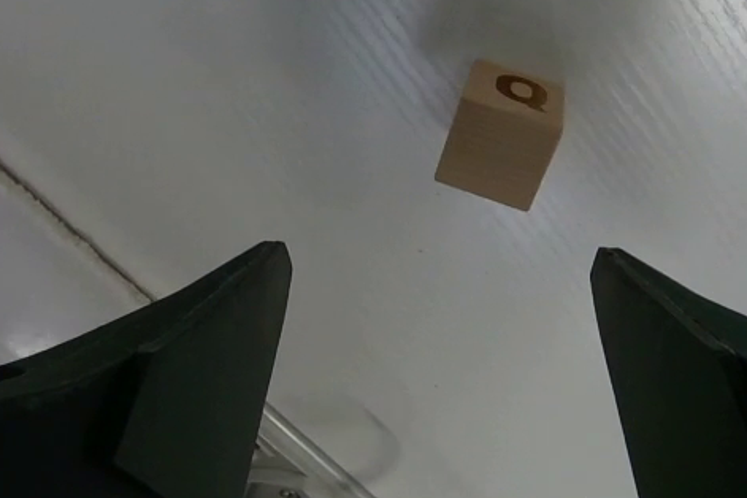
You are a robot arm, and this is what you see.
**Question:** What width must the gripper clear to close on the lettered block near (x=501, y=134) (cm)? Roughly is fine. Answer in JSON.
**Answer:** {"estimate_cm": 3}

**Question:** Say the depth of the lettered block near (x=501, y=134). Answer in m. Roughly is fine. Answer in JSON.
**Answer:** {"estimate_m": 0.17}

